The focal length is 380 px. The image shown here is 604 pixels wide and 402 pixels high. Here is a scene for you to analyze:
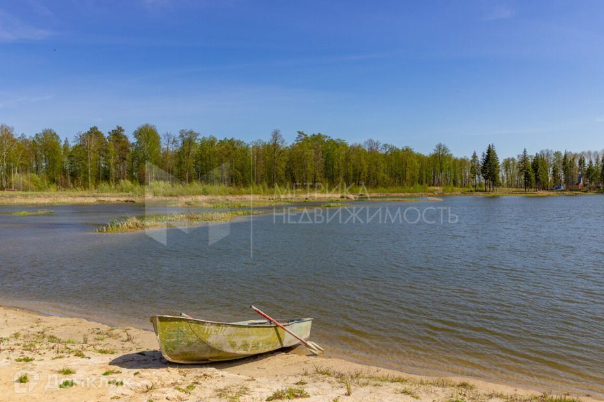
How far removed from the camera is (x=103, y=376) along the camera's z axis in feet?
21.8

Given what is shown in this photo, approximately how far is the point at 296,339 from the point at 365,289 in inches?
236

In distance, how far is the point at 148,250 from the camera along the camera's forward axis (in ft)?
76.6

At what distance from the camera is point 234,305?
507 inches

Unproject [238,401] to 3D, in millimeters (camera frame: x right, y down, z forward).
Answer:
(-1021, 3205, 6008)

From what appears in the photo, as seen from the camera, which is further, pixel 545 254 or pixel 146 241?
pixel 146 241

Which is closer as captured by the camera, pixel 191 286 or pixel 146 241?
pixel 191 286

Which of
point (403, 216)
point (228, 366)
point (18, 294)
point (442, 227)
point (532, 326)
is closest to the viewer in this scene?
point (228, 366)

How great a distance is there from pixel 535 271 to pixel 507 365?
10.2 metres

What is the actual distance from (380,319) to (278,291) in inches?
179

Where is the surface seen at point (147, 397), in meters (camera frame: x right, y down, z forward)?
(-2.46, 3.14, 5.99)

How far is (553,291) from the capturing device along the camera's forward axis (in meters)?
13.8

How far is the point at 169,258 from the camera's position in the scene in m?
21.0

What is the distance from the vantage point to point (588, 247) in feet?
75.0

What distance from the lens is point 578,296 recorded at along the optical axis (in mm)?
13248

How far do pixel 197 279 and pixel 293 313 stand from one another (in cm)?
616

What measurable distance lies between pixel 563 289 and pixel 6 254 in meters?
28.3

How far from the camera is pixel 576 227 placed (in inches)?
1309

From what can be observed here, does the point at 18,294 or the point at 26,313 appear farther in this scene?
the point at 18,294

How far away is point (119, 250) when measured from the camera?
2352 cm

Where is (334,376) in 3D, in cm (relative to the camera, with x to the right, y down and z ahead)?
(65, 354, 755)

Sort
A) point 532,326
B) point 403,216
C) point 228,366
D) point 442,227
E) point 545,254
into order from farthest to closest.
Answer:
point 403,216
point 442,227
point 545,254
point 532,326
point 228,366

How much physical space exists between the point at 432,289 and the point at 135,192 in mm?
73713
